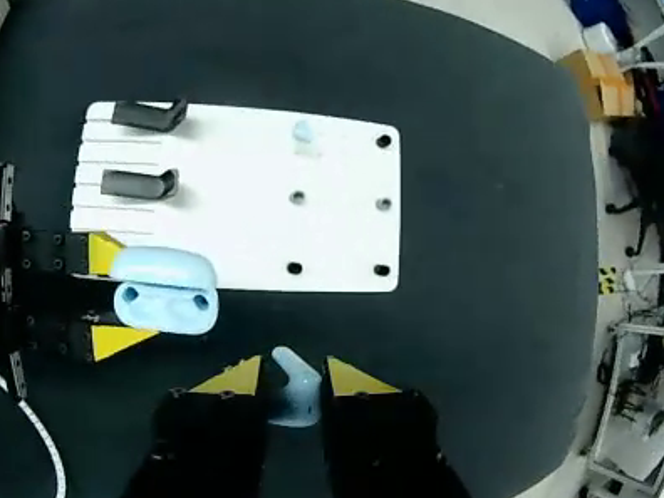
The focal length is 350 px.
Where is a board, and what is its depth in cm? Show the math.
Pixel: (240, 227)
Opposite edges: (232, 289), (240, 108)
Size in pixels = √((240 − 232)² + (289 − 108)²) = 181 px
Real size ≈ 15.9 cm
Distance from the camera = focal length × real size / size in pixels = 350 × 15.9 / 181 = 30.7 cm
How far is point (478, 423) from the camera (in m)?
0.341
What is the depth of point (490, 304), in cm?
34.8
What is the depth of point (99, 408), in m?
0.265
